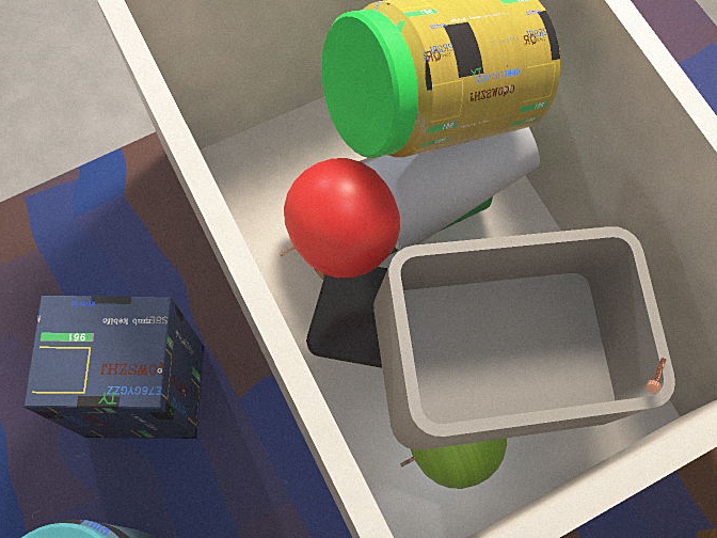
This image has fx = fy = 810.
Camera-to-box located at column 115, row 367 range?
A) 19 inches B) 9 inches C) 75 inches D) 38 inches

A) 19 inches

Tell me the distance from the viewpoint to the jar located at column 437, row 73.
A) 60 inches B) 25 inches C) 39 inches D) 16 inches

D) 16 inches

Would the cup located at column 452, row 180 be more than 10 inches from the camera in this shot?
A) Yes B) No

A) Yes

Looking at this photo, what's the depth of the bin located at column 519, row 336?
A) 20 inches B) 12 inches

A) 20 inches

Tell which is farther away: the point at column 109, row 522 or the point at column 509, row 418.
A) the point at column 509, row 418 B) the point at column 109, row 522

B) the point at column 109, row 522

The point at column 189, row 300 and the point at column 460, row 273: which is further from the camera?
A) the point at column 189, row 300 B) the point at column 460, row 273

A) the point at column 189, row 300

